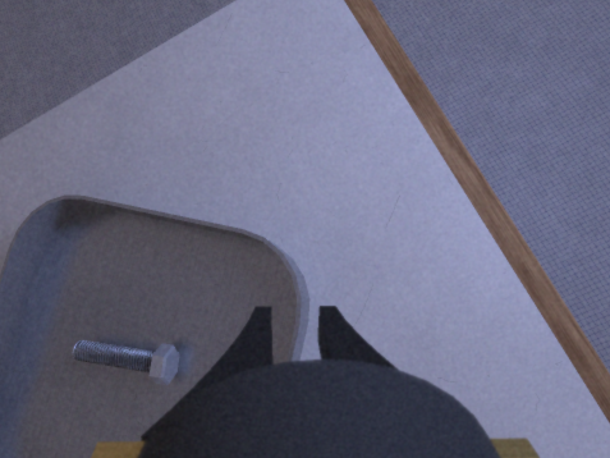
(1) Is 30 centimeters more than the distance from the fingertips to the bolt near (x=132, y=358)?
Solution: yes
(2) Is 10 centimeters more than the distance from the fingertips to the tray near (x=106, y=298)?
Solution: no
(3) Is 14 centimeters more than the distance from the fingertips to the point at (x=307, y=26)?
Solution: no
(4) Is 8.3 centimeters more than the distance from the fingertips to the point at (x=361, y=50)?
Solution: no
